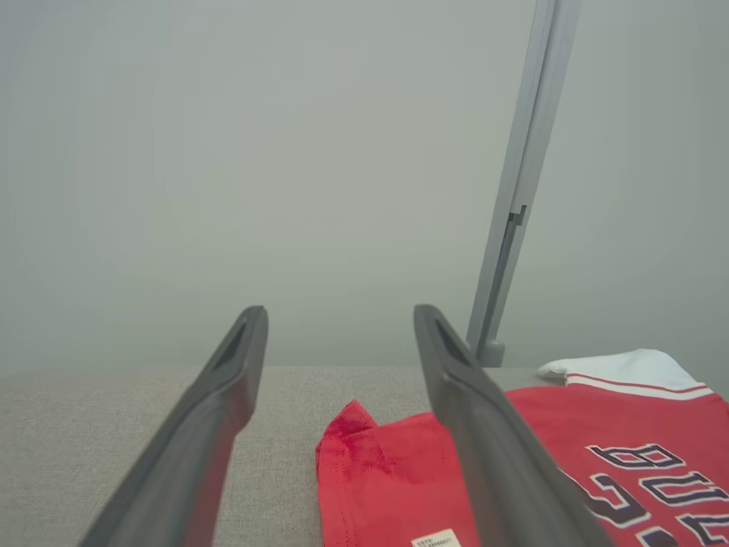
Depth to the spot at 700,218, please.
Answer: around 68.7 cm
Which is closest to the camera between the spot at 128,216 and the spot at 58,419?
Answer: the spot at 58,419
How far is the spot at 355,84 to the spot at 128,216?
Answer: around 39.7 cm
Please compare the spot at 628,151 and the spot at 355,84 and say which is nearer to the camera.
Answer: the spot at 355,84
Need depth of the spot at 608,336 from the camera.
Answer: around 75.5 cm
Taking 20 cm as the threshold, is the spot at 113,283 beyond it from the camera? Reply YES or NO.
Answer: YES
